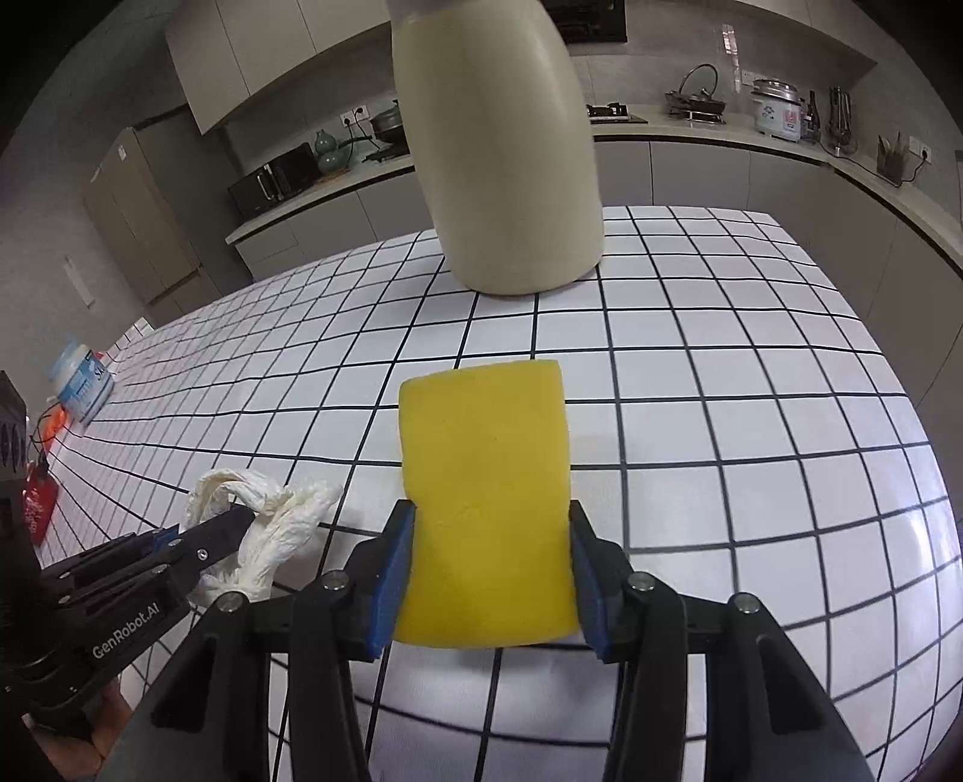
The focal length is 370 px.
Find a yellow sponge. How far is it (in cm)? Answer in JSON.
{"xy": [483, 432], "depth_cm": 11.2}
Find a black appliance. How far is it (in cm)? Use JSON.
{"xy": [292, 172], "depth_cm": 143.0}
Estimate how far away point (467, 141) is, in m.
0.17
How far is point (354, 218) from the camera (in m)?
1.42
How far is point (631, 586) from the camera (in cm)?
7.1
